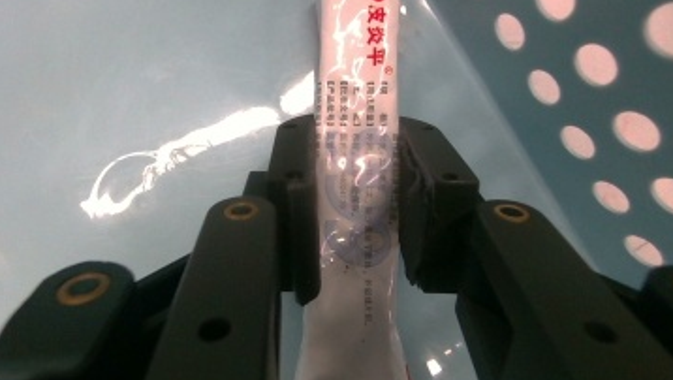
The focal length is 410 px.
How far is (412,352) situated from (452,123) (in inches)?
2.52

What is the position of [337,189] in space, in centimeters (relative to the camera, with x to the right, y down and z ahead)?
(0.0, 0.0, 9.2)

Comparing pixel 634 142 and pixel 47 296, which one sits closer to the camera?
pixel 47 296

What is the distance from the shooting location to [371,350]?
0.093 meters

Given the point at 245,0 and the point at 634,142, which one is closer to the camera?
the point at 634,142

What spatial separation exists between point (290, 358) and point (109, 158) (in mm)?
70

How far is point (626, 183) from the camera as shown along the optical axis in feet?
0.291

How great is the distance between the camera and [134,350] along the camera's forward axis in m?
0.062

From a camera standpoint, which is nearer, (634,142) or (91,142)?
(634,142)

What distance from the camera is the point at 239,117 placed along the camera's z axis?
10.8 cm

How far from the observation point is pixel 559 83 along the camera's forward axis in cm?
8.9

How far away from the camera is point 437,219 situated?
3.13 inches

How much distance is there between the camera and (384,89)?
0.091 meters

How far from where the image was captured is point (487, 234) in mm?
73

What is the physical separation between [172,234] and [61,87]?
48mm

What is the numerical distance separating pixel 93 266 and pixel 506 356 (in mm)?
71

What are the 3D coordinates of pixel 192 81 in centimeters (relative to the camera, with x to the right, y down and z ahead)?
(-3.8, -2.9, 10.7)
